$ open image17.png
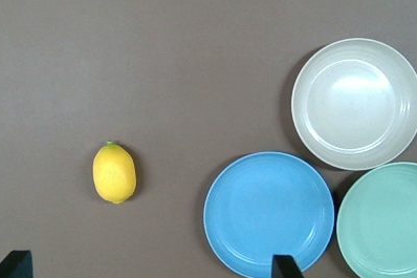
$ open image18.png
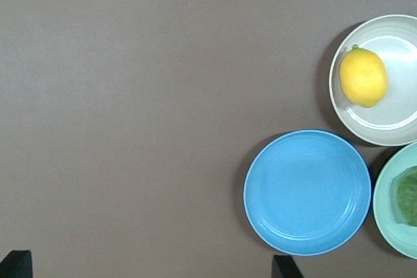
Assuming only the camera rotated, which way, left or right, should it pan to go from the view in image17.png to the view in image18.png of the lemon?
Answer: left
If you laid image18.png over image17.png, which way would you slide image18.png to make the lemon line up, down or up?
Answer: down
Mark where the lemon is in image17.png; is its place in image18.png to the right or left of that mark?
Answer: right
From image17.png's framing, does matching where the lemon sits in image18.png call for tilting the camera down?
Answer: yes
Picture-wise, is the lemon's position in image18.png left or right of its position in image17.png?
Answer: right
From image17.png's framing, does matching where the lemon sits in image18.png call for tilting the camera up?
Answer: no
